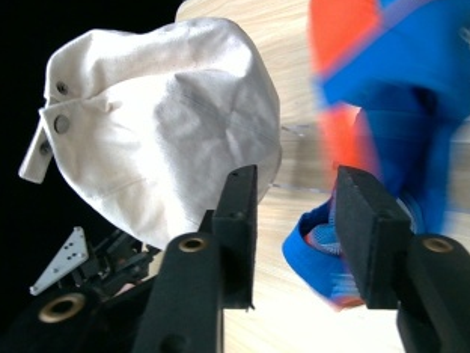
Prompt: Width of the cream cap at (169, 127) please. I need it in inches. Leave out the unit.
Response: 7.3

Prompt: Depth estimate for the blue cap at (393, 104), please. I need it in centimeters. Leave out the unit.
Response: 12.0

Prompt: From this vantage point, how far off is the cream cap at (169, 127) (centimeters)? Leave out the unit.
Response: 22.9

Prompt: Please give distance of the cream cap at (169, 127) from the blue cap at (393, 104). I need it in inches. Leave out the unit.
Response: 6.3

